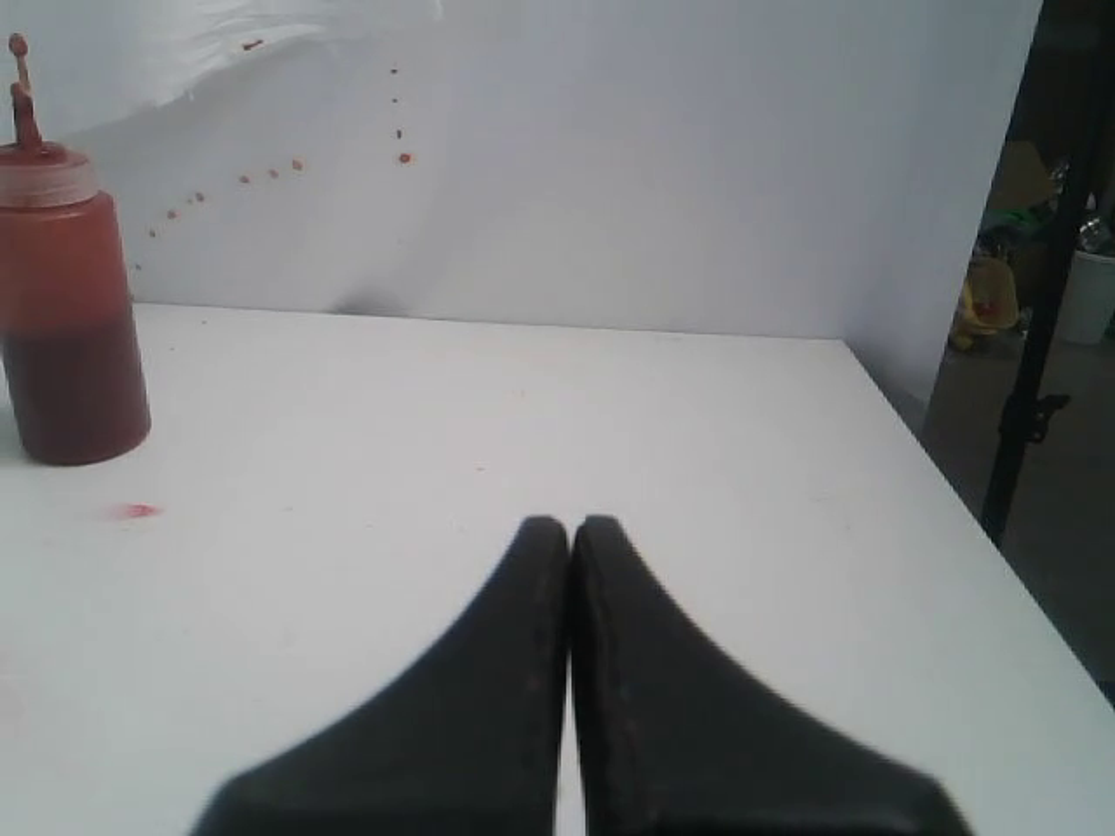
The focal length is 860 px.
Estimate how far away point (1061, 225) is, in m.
0.708
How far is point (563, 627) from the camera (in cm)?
9.5
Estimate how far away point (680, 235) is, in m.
0.700
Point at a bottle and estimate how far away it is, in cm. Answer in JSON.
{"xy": [65, 305], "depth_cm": 46.7}
